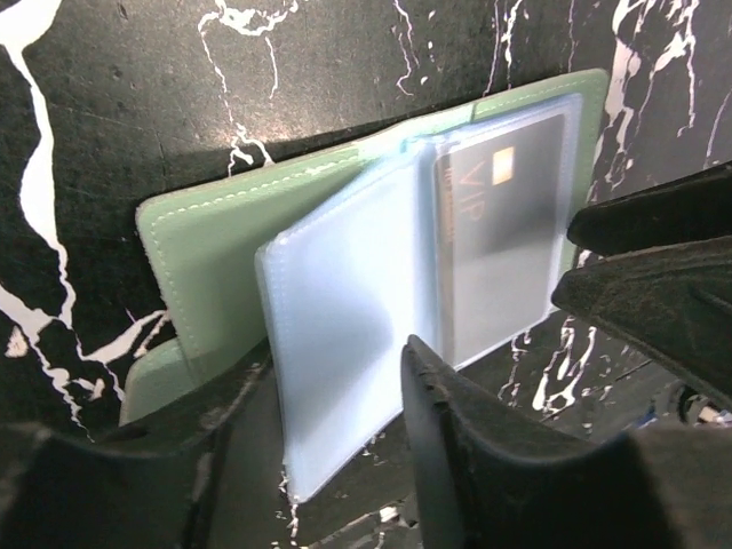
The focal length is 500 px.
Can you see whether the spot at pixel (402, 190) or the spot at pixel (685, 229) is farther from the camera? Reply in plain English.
Probably the spot at pixel (685, 229).
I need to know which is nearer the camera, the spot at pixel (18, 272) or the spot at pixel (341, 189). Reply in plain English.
The closer one is the spot at pixel (18, 272).
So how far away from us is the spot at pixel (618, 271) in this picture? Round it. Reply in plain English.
Its depth is about 6 inches.
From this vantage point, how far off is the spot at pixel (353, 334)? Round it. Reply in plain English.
The camera is 6 inches from the spot at pixel (353, 334).
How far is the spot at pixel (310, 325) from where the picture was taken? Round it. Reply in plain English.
5 inches from the camera.
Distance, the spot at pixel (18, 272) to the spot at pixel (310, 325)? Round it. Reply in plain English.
Roughly 3 inches in a straight line.
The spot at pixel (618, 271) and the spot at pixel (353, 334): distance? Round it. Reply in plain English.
3 inches
